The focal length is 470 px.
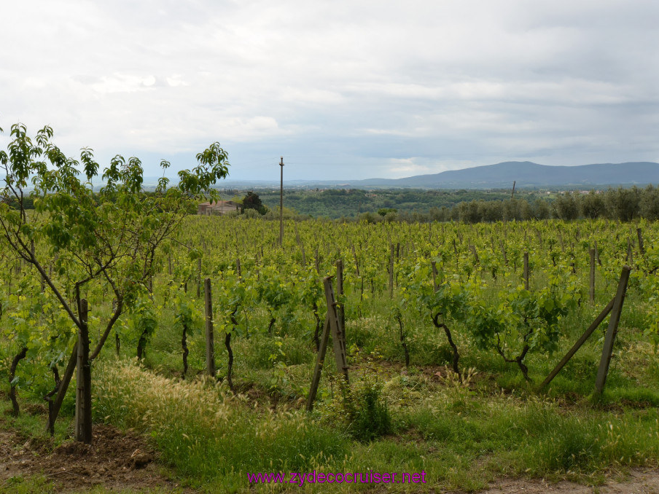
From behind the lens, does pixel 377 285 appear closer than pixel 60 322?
No

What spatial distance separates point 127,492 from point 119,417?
187 cm

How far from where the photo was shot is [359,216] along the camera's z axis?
191ft

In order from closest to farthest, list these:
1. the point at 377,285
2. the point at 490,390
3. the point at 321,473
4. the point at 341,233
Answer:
the point at 321,473 < the point at 490,390 < the point at 377,285 < the point at 341,233

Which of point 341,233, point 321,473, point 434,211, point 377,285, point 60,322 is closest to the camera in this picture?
point 321,473

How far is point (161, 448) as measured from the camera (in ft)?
18.3

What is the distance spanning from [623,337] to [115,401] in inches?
357

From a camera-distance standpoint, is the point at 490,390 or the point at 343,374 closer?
the point at 343,374

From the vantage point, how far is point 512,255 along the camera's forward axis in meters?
17.3

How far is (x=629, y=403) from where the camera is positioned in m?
6.49

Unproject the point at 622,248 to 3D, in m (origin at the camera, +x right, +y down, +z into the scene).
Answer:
(10.58, 0.07, 16.91)

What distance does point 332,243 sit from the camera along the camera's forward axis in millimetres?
25876

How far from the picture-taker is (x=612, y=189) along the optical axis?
47.2 m

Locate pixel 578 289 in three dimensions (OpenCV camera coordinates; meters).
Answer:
(4.16, 0.71, 7.84)

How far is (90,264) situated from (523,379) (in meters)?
6.40

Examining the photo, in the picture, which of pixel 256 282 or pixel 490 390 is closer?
pixel 490 390

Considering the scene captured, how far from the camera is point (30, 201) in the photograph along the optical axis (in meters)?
6.50

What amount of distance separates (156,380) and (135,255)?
6.78 ft

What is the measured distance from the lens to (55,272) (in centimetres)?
579

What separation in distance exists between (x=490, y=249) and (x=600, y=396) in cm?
1085

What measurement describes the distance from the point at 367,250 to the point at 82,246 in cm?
1544

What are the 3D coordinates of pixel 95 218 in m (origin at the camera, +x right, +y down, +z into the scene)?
(-2.65, -0.32, 5.43)

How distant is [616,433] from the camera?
5.20m
